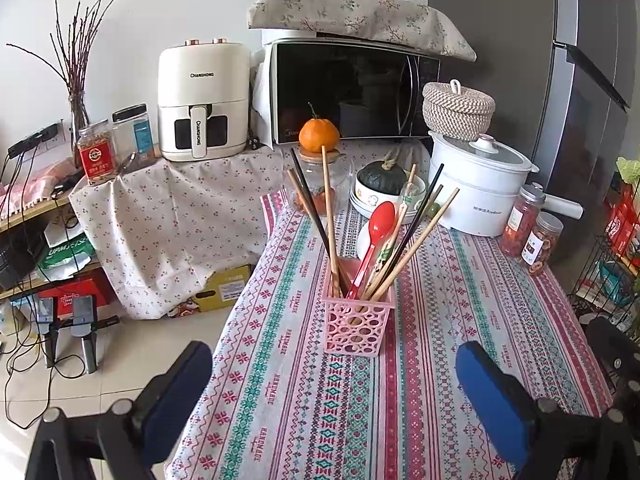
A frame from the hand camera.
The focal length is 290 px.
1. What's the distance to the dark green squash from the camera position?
54.8 centimetres
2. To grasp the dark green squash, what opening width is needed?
8.7 centimetres
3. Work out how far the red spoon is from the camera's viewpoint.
31.0 centimetres
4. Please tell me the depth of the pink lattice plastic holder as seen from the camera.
31.3 centimetres
